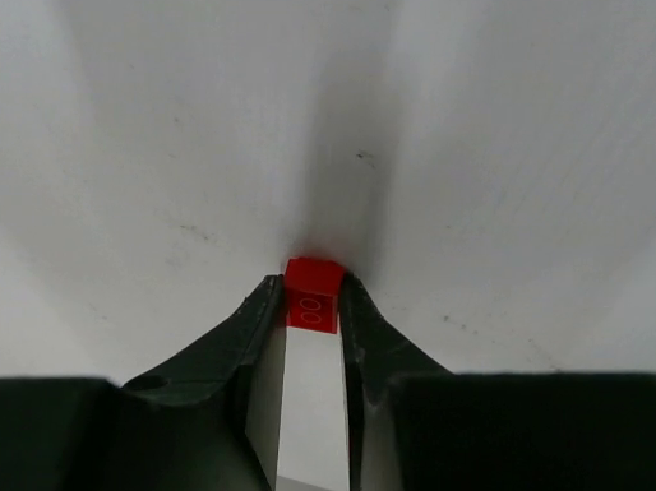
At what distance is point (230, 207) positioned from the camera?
13.5 centimetres

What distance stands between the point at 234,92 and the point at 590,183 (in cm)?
7.5

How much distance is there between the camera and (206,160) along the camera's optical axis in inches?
4.80

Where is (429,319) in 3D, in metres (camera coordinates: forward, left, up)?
(0.155, -0.031, -0.023)

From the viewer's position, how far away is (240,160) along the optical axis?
11.9cm

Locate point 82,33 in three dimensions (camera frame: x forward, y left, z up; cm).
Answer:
(10.1, 5.0, 4.4)

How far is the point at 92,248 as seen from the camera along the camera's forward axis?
0.561 ft

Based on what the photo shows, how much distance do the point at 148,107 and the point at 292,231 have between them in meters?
0.048

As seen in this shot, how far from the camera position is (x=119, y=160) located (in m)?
0.130

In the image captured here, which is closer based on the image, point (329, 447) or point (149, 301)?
point (149, 301)

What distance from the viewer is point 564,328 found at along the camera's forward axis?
14.1 cm

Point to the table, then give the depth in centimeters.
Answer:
(534, 111), 9.0 centimeters

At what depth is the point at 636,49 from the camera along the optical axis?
0.253ft

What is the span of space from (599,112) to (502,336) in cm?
8.3

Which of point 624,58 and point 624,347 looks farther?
point 624,347

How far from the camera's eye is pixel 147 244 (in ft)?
0.525

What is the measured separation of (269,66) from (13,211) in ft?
0.386

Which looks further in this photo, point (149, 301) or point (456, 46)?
point (149, 301)
